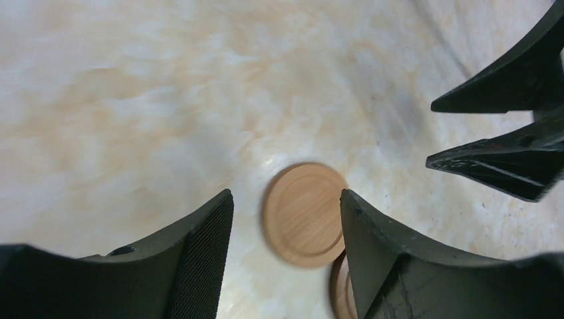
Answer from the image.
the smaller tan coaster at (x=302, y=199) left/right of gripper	Right
